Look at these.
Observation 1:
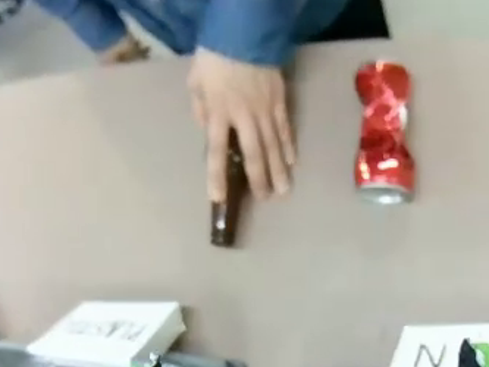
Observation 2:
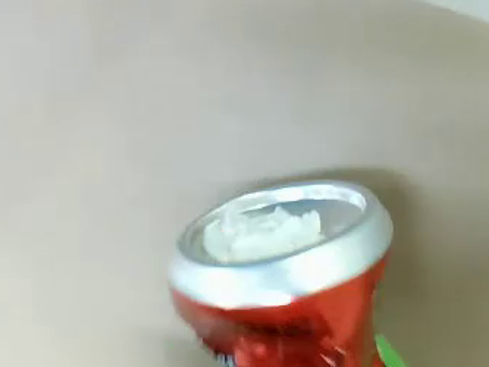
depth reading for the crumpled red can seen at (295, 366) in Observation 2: 10.7 cm
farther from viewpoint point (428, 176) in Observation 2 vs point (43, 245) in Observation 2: point (43, 245) in Observation 2
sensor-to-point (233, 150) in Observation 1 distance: 53.2 cm
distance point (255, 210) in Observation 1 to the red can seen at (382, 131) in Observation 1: 15.3 cm
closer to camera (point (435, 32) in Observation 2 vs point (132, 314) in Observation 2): point (435, 32) in Observation 2
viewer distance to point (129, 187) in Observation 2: 16.2 cm
